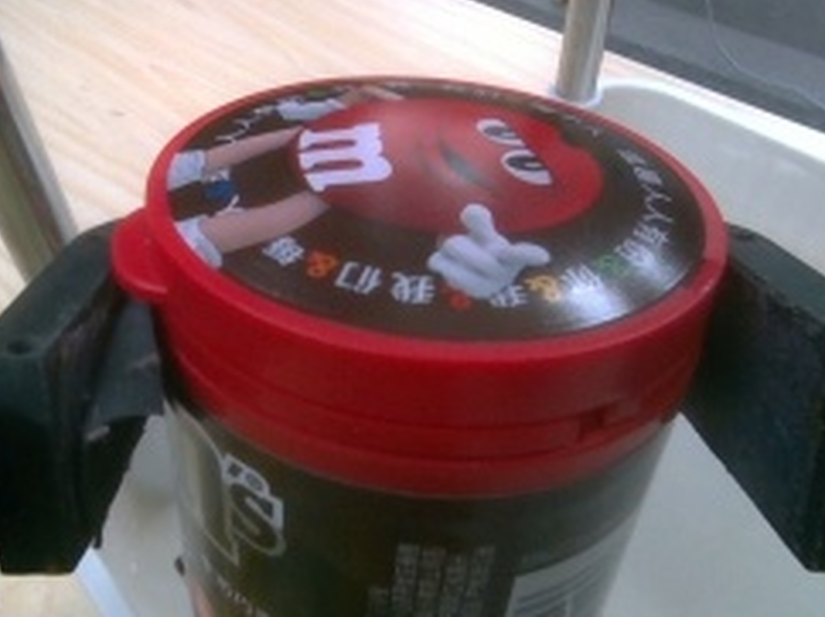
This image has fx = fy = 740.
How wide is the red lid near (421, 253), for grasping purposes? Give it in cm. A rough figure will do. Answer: 6 cm
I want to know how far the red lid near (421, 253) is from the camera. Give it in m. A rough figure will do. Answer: 0.07 m
